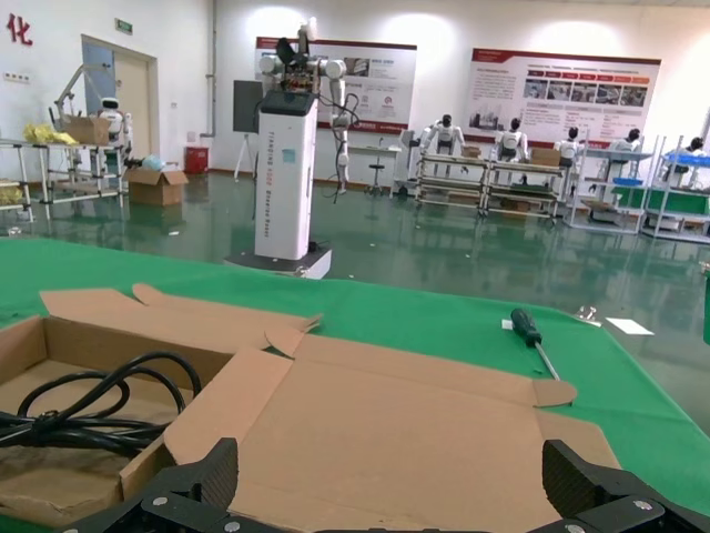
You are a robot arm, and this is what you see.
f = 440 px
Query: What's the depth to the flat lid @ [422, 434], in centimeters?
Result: 37.8
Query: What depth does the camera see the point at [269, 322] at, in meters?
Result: 0.636
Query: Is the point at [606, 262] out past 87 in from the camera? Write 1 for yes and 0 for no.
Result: 1
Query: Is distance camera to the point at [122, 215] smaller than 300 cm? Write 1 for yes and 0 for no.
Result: 0
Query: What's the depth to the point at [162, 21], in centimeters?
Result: 604.5
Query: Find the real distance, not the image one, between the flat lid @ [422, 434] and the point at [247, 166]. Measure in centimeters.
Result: 699.6
